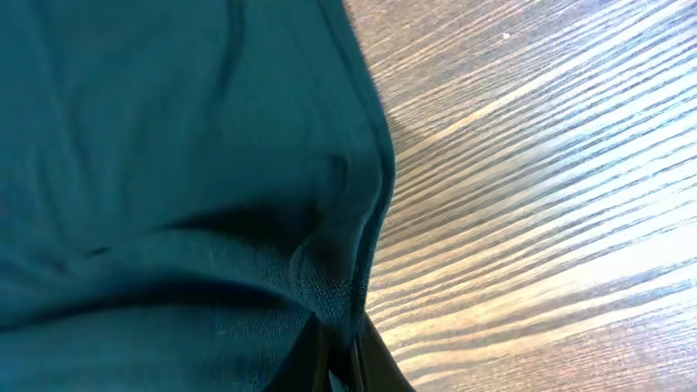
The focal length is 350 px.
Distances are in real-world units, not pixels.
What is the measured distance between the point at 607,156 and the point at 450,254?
9.7 cm

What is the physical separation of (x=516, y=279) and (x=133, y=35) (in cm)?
27.7

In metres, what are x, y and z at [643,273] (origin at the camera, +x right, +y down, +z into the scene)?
(0.165, 0.044, 0.194)

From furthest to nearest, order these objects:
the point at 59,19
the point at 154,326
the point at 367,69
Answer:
the point at 154,326, the point at 59,19, the point at 367,69

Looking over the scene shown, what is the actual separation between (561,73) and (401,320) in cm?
17.2

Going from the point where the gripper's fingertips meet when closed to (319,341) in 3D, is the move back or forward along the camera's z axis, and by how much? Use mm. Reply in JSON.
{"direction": "back", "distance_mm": 24}

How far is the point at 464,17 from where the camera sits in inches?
7.04

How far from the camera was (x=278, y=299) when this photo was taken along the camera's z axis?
22.9 centimetres

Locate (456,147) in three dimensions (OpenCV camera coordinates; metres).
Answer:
(0.062, -0.026, 0.197)

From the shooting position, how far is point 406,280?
225 millimetres

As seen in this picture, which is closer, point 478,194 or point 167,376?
point 478,194

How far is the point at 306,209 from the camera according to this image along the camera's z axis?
22.5cm

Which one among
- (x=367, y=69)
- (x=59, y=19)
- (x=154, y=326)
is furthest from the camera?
(x=154, y=326)

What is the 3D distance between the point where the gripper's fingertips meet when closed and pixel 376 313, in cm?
15.0

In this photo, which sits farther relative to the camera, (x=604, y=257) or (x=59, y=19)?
(x=59, y=19)

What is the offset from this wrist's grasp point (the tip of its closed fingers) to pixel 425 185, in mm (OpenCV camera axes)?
(47, -40, 112)

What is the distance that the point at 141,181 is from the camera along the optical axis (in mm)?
247

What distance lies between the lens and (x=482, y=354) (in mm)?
228

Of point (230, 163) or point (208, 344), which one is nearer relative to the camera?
point (230, 163)

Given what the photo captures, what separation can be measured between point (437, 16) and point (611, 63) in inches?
3.46

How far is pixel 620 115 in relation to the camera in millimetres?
176

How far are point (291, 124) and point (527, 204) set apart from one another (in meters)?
0.144

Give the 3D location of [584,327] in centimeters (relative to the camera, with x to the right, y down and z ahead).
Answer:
(14.3, 7.9, 20.9)

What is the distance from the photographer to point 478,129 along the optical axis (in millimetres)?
192

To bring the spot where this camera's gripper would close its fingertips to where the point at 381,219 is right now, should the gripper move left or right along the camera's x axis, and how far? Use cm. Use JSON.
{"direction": "right", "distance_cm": 2.2}

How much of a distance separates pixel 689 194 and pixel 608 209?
0.120 feet

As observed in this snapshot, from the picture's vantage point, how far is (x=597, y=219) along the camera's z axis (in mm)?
192
